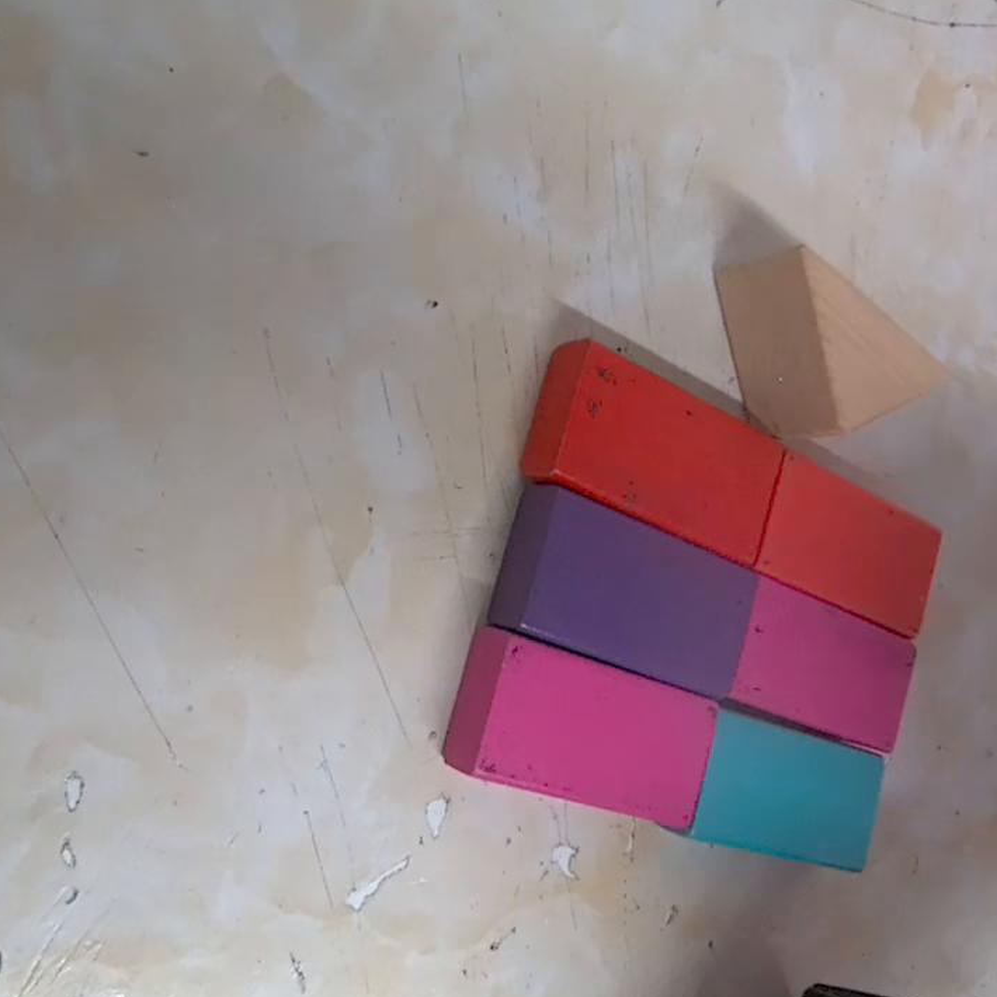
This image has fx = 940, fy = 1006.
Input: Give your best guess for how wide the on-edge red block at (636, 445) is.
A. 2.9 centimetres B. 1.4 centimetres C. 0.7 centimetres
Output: A.
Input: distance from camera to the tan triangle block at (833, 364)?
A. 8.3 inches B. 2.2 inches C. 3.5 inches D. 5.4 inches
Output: A.
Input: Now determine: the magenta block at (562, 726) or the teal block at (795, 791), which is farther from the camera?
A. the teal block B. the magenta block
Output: A.
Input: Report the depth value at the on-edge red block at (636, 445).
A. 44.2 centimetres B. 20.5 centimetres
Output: B.
